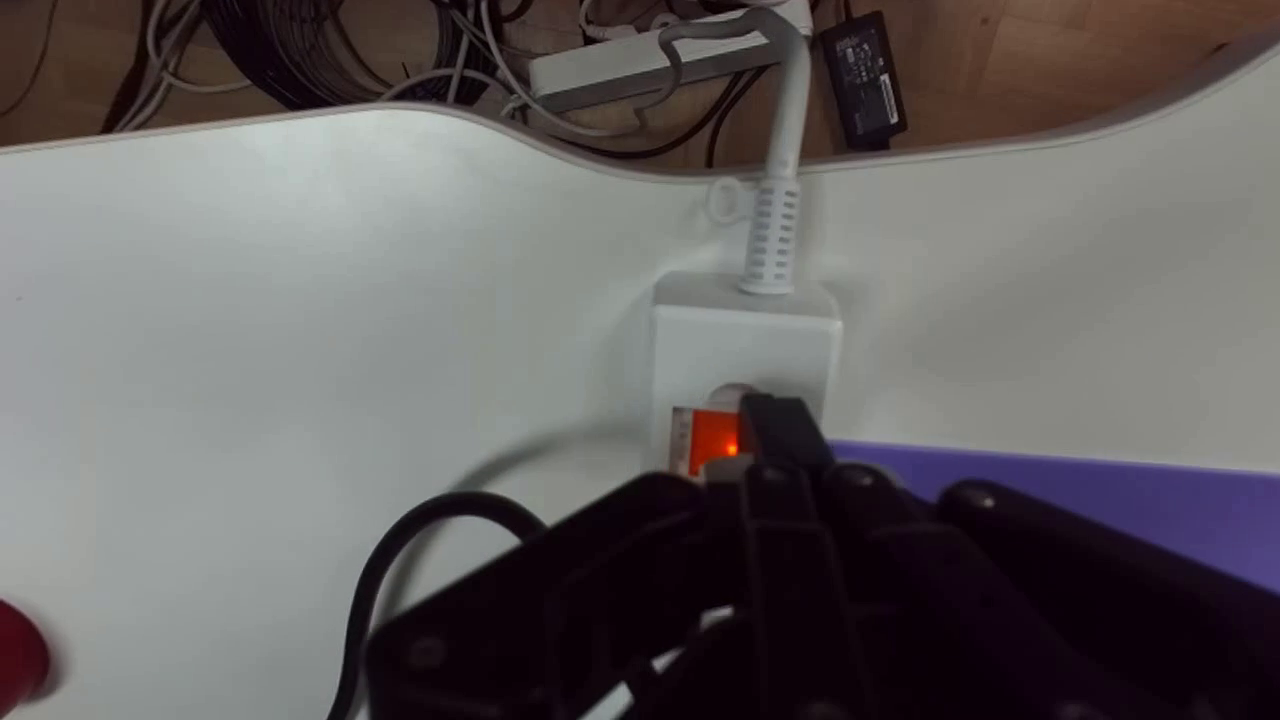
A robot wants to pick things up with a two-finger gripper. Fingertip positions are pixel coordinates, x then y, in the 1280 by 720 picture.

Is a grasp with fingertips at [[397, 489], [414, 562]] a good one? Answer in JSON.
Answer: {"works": false, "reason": "finger_hits_object"}

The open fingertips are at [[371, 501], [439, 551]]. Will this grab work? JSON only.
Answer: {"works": true}

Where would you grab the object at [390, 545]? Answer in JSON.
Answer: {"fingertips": [[390, 469], [462, 532]]}

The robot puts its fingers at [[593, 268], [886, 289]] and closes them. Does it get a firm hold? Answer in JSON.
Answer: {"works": true}

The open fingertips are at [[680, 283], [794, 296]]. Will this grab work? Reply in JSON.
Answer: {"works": false, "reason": "too_narrow"}

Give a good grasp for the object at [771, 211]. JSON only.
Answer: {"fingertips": [[614, 268], [865, 284]]}

